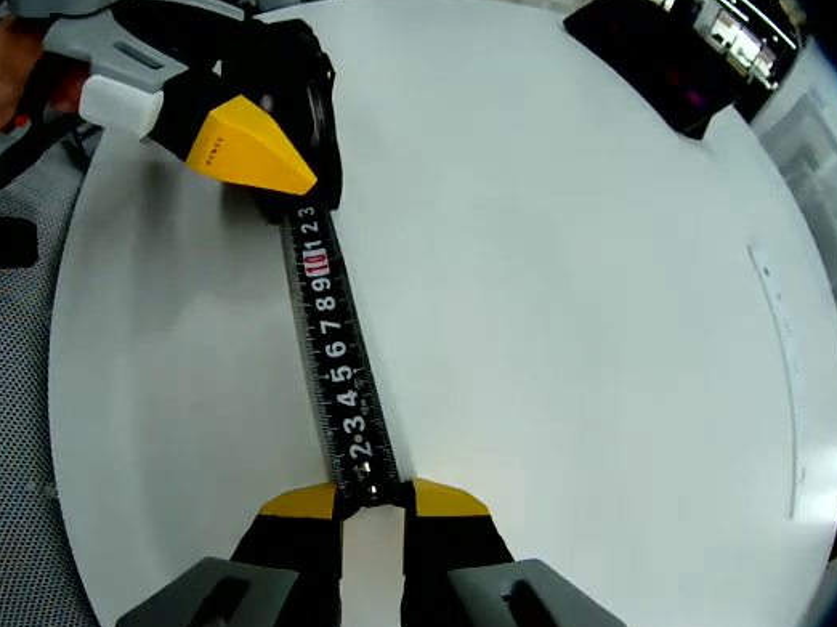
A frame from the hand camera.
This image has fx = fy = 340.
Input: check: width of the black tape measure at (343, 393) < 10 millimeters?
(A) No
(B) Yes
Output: A
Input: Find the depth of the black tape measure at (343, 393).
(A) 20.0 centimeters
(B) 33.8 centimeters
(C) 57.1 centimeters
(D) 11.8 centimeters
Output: D
